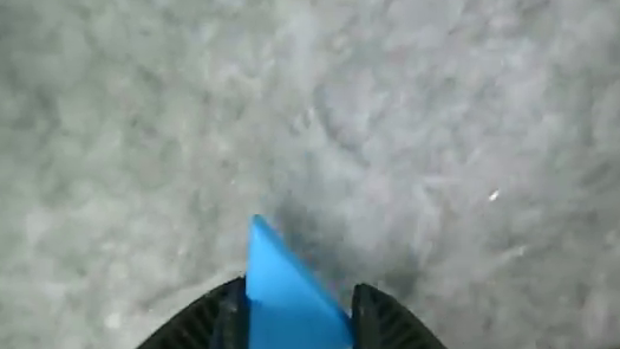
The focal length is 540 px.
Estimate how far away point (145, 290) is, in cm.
13.5
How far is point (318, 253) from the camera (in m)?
0.131
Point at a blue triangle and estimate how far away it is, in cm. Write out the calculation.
Location: (281, 318)
Edge pixels: (249, 318), (350, 325)
Size in pixels = sqrt((350 - 249)^2 + (325 - 318)^2) = 101 px
Physical size: about 2.2 cm
Depth = focal length * physical size / size in pixels = 540 * 2.2 / 101 = 11.8 cm
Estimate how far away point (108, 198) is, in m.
0.124
